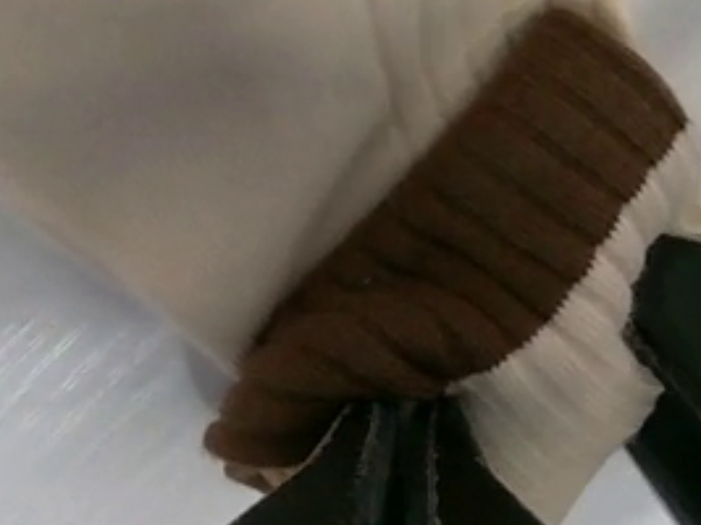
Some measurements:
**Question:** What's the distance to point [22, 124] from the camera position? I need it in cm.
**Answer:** 12.2 cm

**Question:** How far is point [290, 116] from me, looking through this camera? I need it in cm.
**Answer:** 13.2 cm

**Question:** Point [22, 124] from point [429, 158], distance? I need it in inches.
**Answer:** 2.1 in

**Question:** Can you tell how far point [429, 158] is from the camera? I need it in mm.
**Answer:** 142 mm

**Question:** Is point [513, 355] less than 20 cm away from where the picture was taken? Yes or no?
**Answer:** yes

